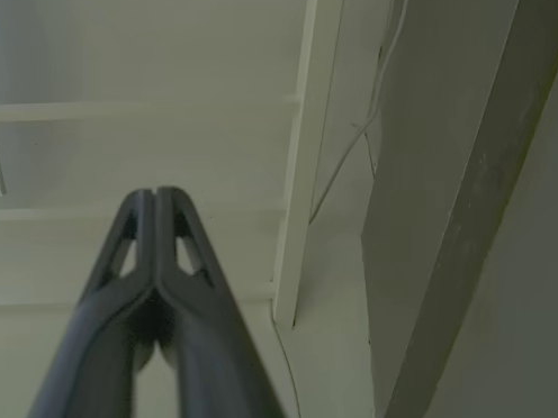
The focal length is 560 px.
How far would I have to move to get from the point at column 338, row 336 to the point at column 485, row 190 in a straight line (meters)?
0.444
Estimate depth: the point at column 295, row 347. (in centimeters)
110.2
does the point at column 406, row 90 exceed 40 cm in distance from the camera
yes
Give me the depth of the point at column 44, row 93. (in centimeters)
97.6
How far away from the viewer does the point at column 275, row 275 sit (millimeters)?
1061
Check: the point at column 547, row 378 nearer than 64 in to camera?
yes
